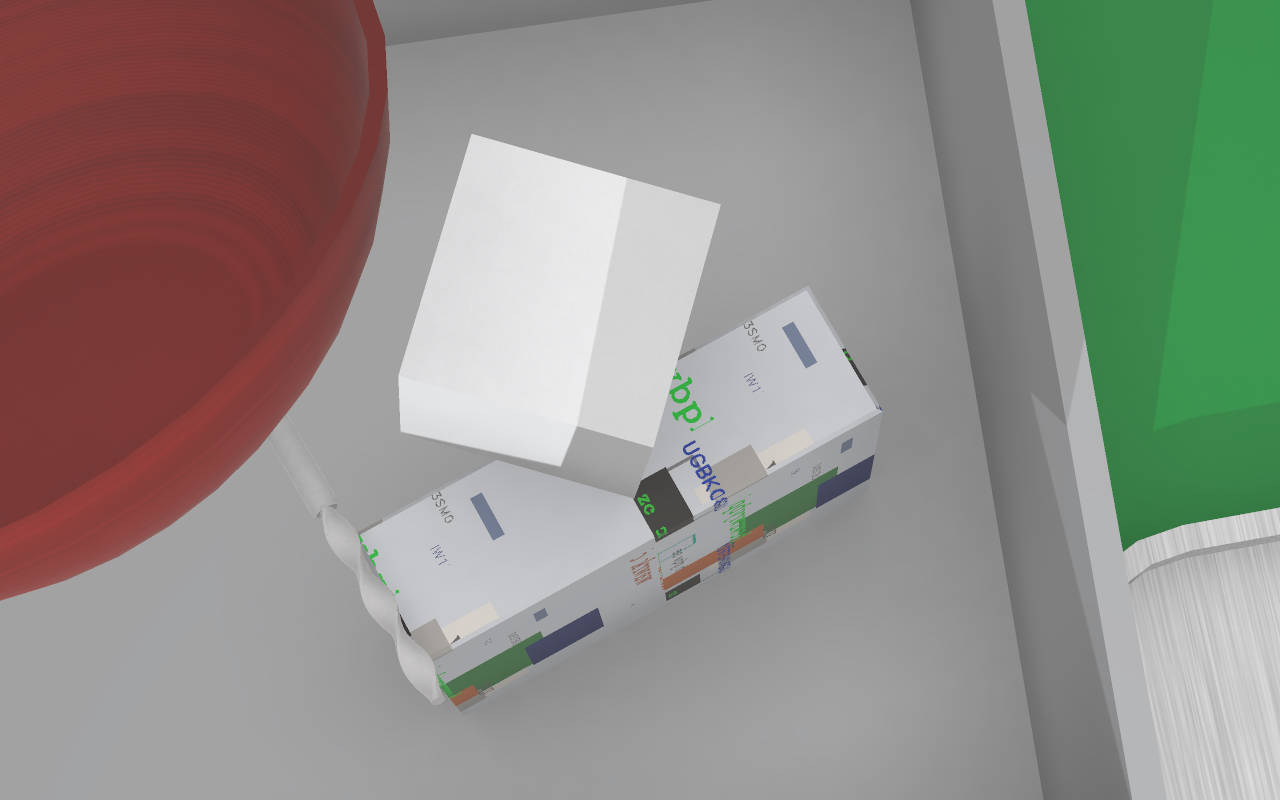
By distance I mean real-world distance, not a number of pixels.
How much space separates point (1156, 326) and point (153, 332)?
212 millimetres

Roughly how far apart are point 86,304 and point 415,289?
10.7cm

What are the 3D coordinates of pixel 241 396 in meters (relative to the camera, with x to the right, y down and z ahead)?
(-0.057, -0.001, 0.397)

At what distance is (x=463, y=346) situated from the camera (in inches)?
17.68

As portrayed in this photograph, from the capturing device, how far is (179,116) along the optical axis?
0.487m

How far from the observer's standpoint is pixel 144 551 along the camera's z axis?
56.4 cm

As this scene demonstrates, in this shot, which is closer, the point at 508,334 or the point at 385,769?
the point at 508,334

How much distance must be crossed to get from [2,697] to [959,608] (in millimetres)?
191

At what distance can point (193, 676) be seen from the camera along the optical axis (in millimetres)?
557

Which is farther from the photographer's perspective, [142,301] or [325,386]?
[325,386]

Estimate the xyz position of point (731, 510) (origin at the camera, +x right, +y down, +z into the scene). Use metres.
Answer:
(0.016, 0.020, 0.502)

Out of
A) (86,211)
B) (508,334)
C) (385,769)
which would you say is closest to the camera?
(508,334)

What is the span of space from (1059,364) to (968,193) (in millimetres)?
91

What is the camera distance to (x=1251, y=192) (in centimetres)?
57.5

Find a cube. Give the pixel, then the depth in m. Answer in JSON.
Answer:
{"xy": [554, 316], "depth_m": 0.451}

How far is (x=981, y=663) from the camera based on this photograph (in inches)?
21.71

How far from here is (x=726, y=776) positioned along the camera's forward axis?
21.58 inches

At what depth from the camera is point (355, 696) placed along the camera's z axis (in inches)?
21.85
